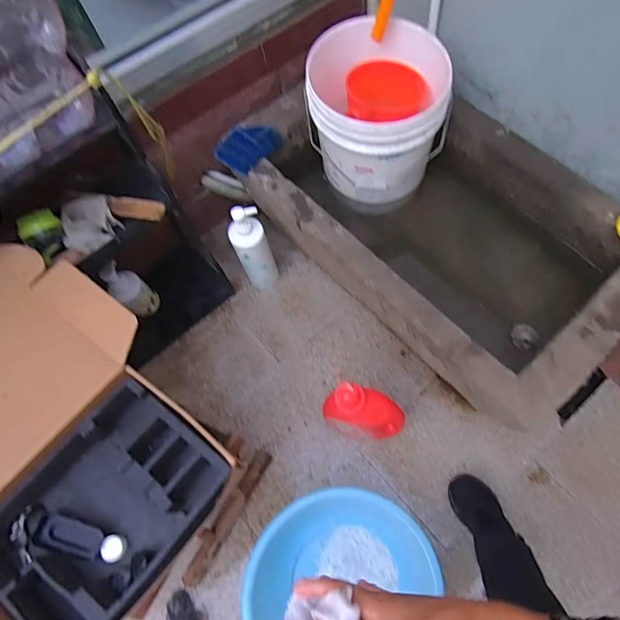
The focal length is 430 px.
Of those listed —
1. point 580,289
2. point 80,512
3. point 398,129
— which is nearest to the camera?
point 80,512

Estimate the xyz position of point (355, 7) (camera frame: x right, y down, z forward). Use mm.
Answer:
(118, -726, 1093)

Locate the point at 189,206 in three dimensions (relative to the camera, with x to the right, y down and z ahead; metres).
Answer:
(-0.303, -0.259, 1.168)

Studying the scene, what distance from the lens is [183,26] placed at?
36.53 inches

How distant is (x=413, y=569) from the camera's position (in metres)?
0.805

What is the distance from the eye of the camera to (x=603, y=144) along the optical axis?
86.0cm

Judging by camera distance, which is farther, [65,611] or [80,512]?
[80,512]

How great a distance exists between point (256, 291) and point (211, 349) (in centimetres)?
19.7

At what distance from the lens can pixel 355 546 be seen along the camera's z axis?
0.902m

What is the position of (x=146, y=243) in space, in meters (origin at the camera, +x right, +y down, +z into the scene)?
(-0.398, -0.158, 1.128)

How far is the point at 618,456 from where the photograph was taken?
92.0cm

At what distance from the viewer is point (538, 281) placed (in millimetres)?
1019

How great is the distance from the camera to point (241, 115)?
3.501 ft

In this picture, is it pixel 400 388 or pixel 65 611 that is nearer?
pixel 65 611

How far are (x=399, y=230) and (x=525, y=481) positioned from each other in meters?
0.705

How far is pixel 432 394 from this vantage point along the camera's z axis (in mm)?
1025

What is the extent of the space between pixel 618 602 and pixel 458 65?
49.07 inches

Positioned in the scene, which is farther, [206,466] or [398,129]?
[398,129]

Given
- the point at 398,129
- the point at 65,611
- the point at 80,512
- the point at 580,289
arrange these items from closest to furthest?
the point at 65,611
the point at 80,512
the point at 398,129
the point at 580,289

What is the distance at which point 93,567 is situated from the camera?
660 millimetres

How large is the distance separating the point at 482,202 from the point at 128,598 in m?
1.095

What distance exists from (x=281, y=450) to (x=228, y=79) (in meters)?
0.845

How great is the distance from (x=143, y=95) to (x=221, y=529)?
2.988 feet
